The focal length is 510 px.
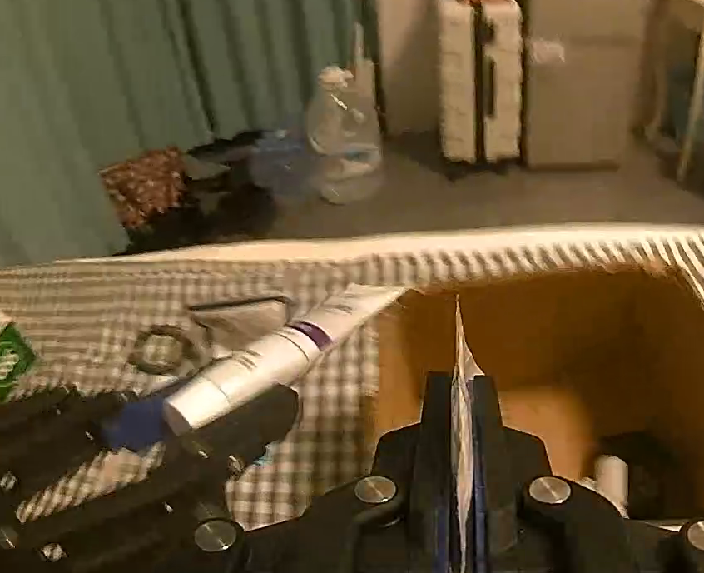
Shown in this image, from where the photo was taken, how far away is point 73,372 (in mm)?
535

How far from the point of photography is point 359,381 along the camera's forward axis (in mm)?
473

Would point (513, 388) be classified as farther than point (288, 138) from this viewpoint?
No

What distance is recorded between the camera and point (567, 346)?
387 millimetres

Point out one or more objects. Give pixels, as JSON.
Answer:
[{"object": "thin sachet", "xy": [459, 355]}]

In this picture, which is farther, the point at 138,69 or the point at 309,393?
the point at 138,69

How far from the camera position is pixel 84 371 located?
53.7 cm

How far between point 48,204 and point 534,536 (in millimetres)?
1522

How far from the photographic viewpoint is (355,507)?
0.259ft

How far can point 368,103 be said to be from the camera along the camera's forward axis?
159.6 cm

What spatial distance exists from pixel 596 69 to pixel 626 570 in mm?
1740

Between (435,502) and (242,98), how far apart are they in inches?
89.85

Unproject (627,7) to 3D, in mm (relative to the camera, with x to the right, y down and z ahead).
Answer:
(841, -897, 1286)

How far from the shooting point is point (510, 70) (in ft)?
4.856

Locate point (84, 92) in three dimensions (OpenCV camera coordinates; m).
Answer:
(-0.929, -0.611, 1.471)

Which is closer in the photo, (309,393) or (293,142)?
(309,393)

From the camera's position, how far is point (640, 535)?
66mm

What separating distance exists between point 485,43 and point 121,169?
1.314 meters
